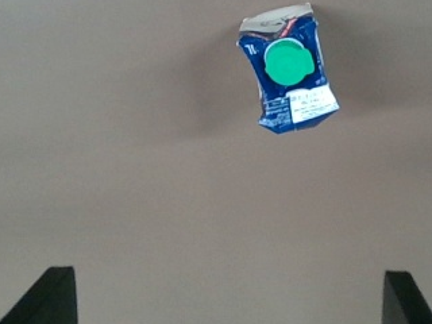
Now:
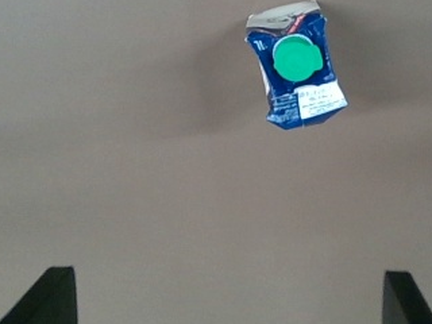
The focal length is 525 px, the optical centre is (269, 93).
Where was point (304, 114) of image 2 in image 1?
[296, 117]
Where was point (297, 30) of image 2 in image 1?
[289, 34]
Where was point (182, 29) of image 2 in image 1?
[177, 32]
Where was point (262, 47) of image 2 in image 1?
[253, 51]
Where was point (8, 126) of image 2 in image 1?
[4, 131]
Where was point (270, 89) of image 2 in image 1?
[262, 93]
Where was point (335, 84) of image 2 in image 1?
[327, 88]
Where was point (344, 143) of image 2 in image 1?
[340, 146]
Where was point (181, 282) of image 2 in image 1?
[178, 286]
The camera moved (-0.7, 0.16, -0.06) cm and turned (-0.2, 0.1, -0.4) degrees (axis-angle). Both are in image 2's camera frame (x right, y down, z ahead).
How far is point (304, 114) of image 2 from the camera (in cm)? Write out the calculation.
Match in image 1: (296, 117)
Lens distortion: small
Corrected for the turn = (296, 117) rotated by (0.2, -0.1, 0.4) degrees = (295, 115)
Parallax in x = 295 - 304 = -9 px, too small to triangulate
Depth by eye ≈ 38.2 cm
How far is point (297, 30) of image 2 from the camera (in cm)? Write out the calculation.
Match in image 1: (289, 34)
Lens distortion: small
Corrected for the turn = (289, 34) rotated by (0.2, -0.1, 0.4) degrees = (289, 32)
Parallax in x = 289 - 297 = -8 px, too small to triangulate
Depth by eye ≈ 38.5 cm
